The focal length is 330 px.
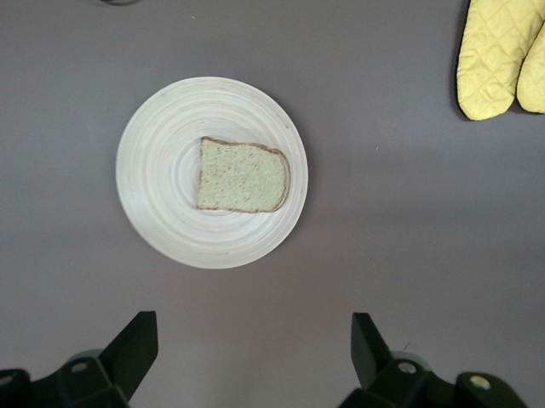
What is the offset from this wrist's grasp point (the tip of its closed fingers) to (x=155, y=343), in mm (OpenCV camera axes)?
(-45, 0, -14)

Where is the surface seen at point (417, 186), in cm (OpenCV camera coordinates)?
(24.2, -3.6, 55.9)

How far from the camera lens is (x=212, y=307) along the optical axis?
1.959 feet

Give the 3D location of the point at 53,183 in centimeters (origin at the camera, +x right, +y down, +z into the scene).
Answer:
(-37.4, -4.1, 55.1)

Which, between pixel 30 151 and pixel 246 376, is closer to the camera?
pixel 30 151

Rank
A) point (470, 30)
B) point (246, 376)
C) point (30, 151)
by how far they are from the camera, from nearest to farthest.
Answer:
point (470, 30), point (30, 151), point (246, 376)

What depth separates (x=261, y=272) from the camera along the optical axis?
0.588 meters

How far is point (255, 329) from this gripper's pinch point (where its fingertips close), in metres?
0.471

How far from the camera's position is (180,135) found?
1.722 feet

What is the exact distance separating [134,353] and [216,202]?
1.359 ft

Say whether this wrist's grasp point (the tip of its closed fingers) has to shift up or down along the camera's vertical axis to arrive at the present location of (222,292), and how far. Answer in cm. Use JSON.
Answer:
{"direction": "down", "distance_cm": 9.1}

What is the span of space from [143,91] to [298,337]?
0.506 m

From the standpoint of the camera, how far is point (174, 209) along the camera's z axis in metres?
0.548

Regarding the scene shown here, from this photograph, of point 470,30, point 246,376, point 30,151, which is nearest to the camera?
point 470,30

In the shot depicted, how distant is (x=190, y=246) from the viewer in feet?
1.820

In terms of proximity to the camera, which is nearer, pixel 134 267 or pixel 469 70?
pixel 469 70

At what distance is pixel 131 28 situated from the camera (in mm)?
510

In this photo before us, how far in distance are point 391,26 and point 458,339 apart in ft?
1.854

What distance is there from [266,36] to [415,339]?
59.2cm

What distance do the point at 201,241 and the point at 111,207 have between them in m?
0.166

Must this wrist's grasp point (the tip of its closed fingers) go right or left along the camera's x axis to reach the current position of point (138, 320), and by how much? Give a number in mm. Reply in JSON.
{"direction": "left", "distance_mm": 48}

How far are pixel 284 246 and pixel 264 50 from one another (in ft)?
1.067

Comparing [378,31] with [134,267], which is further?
[134,267]

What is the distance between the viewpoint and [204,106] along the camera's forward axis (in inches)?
20.06

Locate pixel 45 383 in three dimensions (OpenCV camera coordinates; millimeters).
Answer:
(-73, 56, 104)

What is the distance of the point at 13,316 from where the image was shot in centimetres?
59.3

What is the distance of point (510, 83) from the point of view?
516 mm
